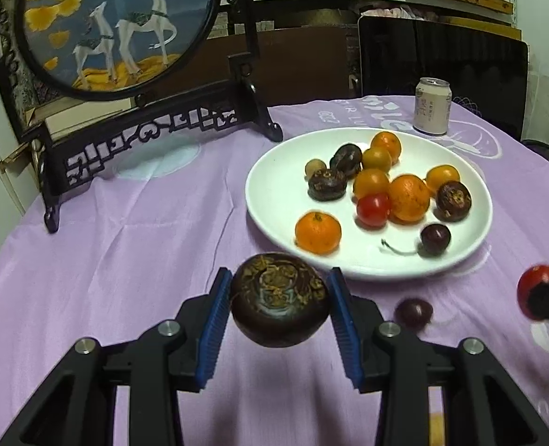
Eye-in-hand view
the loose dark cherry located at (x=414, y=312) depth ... 16.7 cm
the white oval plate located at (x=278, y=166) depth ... 33.4 cm
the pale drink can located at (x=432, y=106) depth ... 39.1 cm
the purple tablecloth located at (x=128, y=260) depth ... 26.4 cm
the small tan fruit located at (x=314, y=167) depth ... 31.8 cm
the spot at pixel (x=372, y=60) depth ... 91.1 cm
